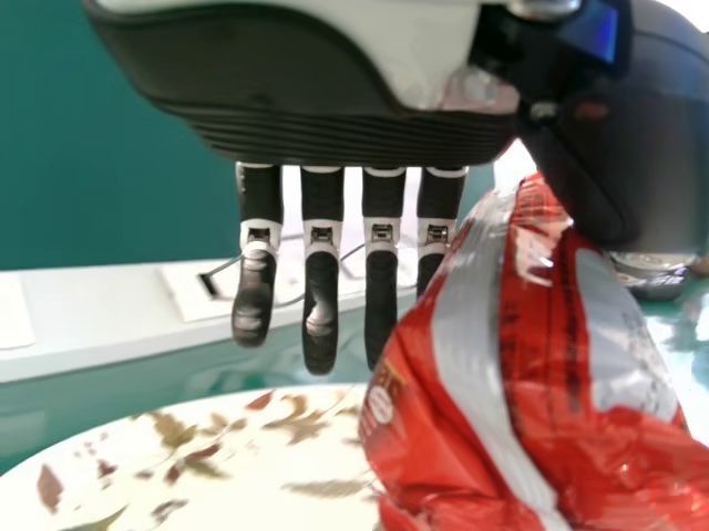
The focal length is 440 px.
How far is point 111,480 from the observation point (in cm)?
17.1

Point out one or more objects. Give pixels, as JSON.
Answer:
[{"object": "leaf-patterned plate", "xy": [223, 453]}]

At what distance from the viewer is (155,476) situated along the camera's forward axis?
183 millimetres

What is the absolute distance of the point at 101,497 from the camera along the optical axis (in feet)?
0.515

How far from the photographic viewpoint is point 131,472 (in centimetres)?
18.1

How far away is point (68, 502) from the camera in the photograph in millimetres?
146
